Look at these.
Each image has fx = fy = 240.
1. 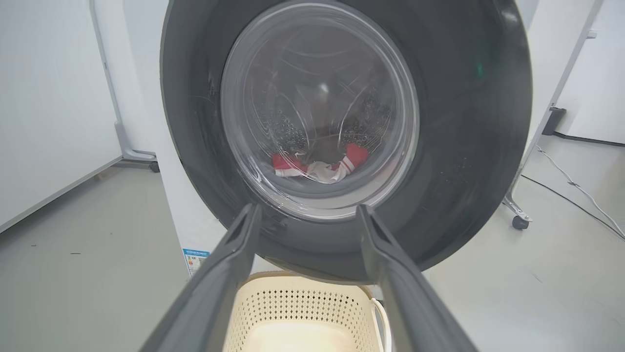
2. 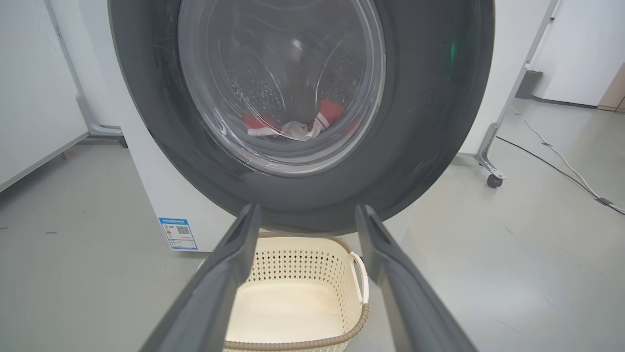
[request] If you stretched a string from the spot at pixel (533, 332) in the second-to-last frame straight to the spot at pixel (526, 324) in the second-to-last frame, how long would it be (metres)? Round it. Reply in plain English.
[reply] roughly 0.02m
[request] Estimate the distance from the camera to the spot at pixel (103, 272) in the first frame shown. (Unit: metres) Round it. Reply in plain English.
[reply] About 0.64m.
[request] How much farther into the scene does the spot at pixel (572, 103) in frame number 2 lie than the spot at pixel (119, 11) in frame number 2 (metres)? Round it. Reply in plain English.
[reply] I'd say 2.30m.
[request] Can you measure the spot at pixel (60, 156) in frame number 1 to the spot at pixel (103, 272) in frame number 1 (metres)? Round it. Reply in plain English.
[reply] approx 0.52m
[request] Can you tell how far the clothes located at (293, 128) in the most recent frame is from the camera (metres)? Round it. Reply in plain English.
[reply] Depth: 0.50m.
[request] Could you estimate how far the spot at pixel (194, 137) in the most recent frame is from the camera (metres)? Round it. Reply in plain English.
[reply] That's 0.40m.
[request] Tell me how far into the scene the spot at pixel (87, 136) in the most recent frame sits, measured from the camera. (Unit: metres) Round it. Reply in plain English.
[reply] The spot at pixel (87, 136) in the most recent frame sits about 1.05m away.
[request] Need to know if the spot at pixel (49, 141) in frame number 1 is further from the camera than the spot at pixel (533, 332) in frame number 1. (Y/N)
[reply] Y
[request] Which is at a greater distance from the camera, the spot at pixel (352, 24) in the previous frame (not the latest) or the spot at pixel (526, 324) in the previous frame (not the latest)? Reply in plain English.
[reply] The spot at pixel (526, 324) in the previous frame (not the latest) is more distant.
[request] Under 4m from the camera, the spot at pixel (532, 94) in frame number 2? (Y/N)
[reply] Y
